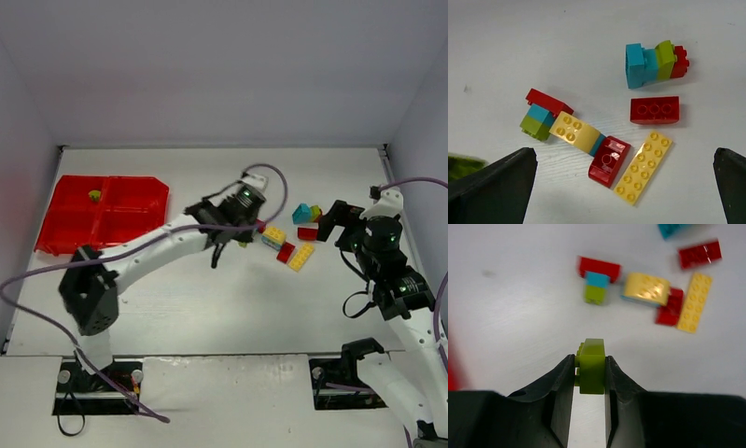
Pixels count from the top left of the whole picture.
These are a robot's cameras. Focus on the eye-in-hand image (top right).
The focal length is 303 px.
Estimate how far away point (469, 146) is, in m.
0.47
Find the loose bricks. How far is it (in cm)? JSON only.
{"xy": [643, 167], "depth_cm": 37.7}
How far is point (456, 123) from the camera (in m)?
0.49
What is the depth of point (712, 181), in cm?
35.9
